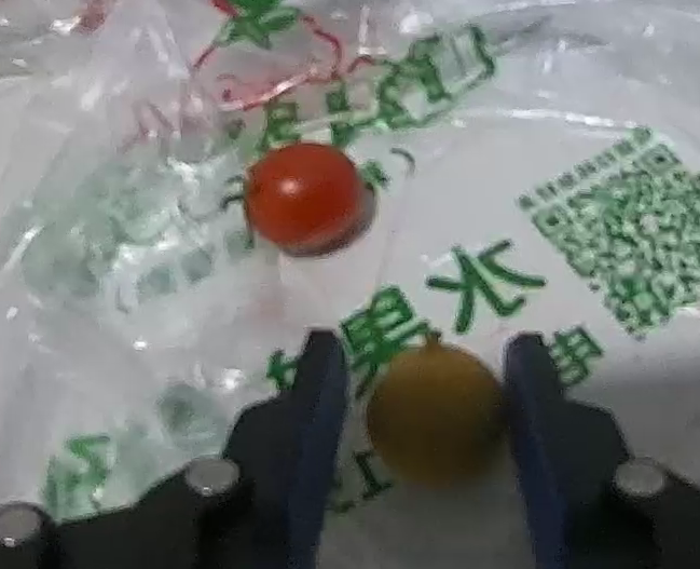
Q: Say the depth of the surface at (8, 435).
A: 0.151 m.
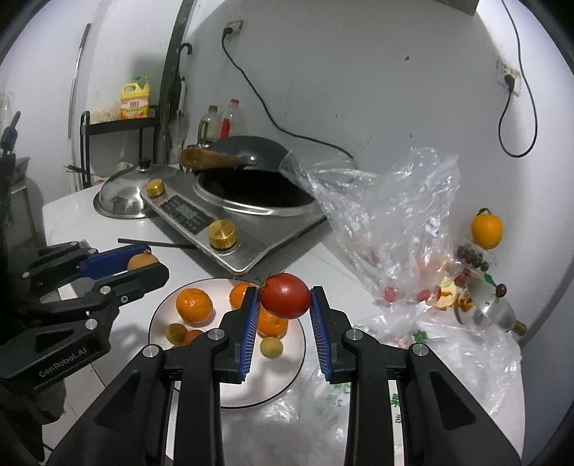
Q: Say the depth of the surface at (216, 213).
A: 0.351 m.
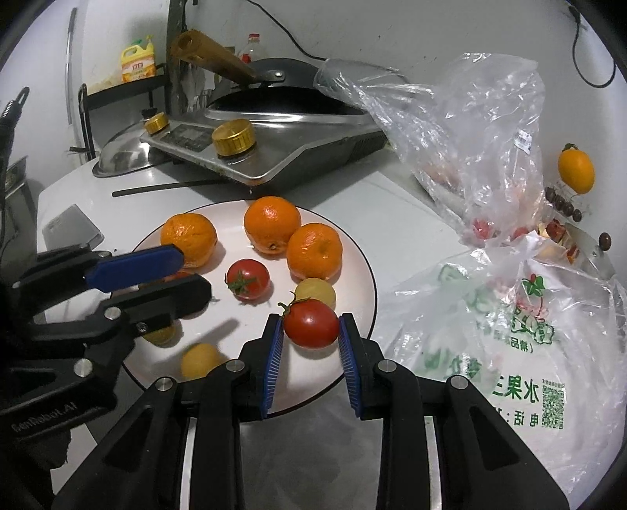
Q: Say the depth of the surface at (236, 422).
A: 0.057 m.
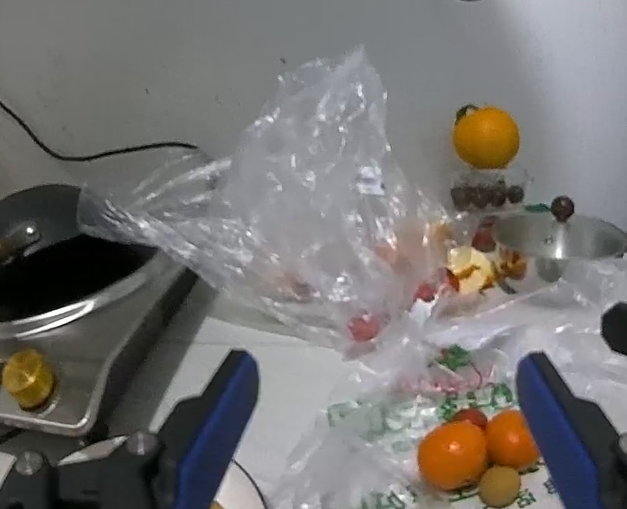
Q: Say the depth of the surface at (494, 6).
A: 0.581 m.
